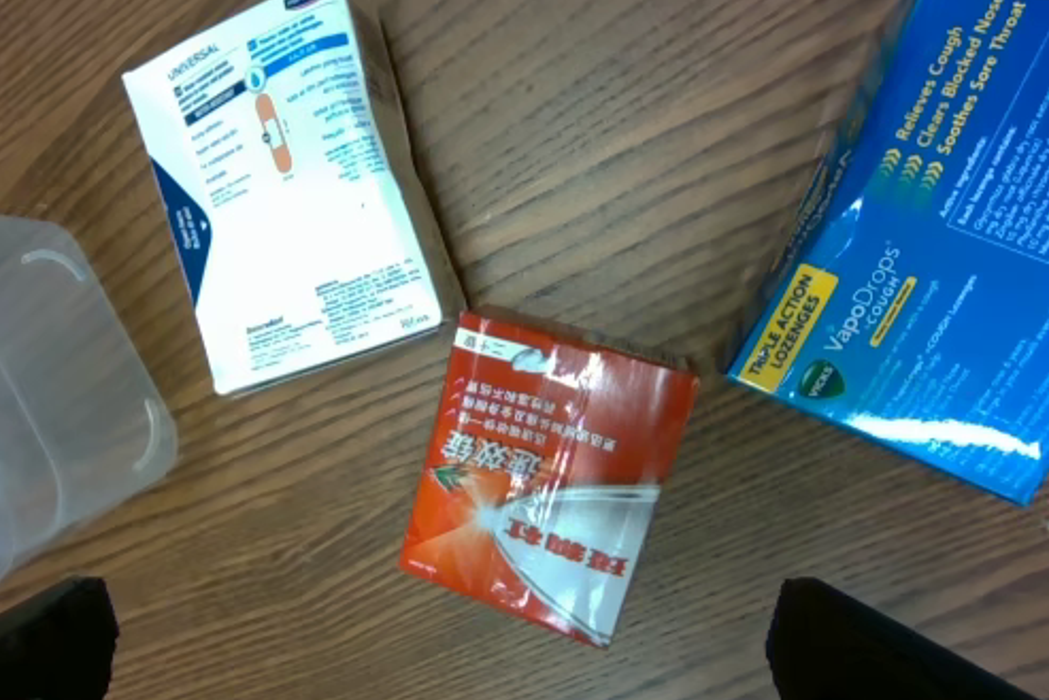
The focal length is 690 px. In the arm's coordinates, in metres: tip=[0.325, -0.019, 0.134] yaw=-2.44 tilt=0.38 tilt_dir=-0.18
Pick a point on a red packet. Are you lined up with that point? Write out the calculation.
Red packet: at (562, 411)
Where the gripper would land: (530, 432)
Offset right in the picture ≈ 0.009 m
Offset up in the picture ≈ 0.007 m
Picture right, in the arm's axes = (cos(yaw), sin(yaw)) = (cos(-2.44), sin(-2.44)) = (-0.764, -0.645)
Picture up, in the arm's axes = (-sin(yaw), cos(yaw)) = (0.645, -0.764)
Move = offset right * picture right + offset up * picture up = 0.009 * (-0.764, -0.645) + 0.007 * (0.645, -0.764) = (-0.002, -0.011) m
Goal = tip + move = (0.325, -0.019) + (-0.002, -0.011) = (0.323, -0.030) m
Distance to move = sqrt((-0.002)^2 + (-0.011)^2) = 0.011 m
Lined up (within 0.02 m)? 0.011 < 0.02, so yes
